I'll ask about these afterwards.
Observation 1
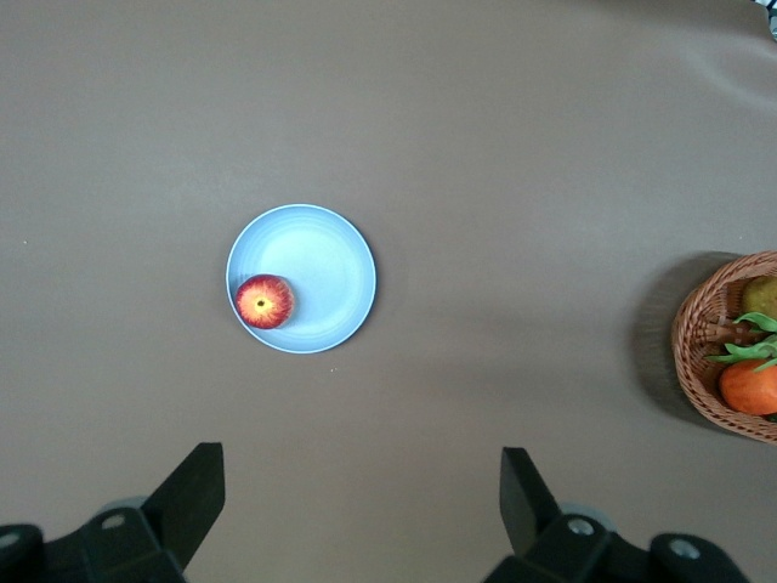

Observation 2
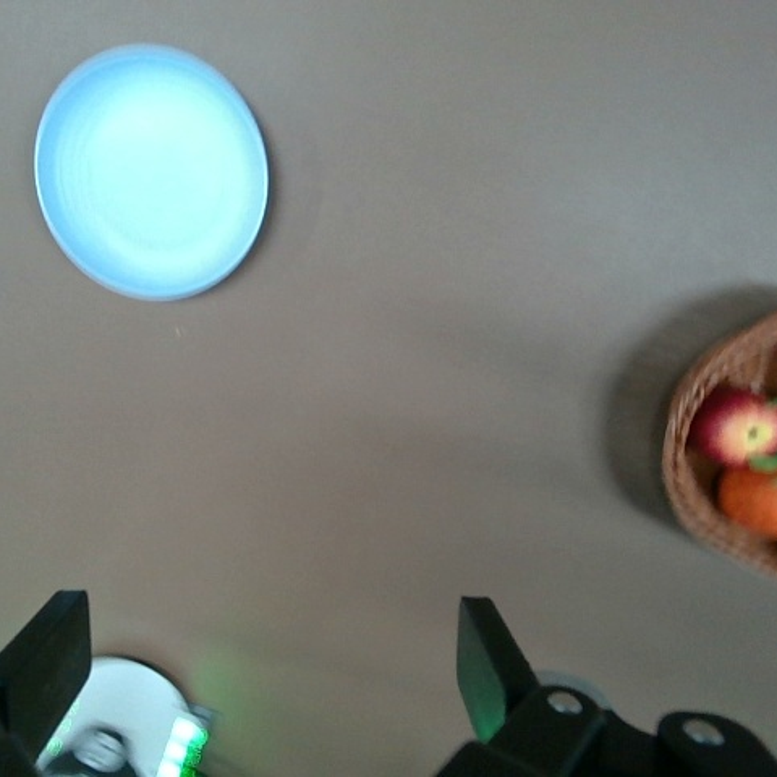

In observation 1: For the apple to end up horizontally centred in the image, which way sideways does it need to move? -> right
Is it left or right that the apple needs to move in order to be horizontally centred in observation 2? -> left
